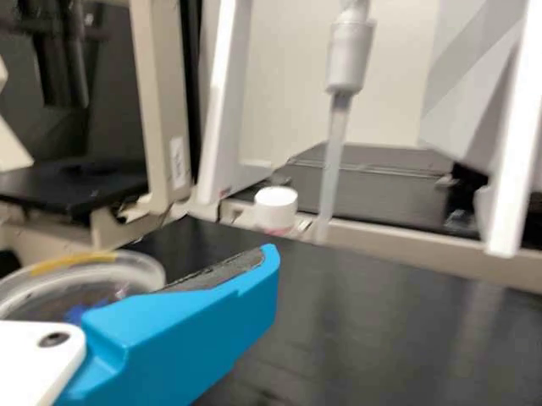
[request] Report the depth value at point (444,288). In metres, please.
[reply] 0.267 m
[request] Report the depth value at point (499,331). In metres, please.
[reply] 0.222 m
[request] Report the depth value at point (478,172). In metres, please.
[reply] 0.507 m
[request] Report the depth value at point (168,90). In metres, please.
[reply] 0.385 m
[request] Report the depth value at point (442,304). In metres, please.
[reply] 0.250 m
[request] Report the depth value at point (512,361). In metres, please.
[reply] 0.198 m
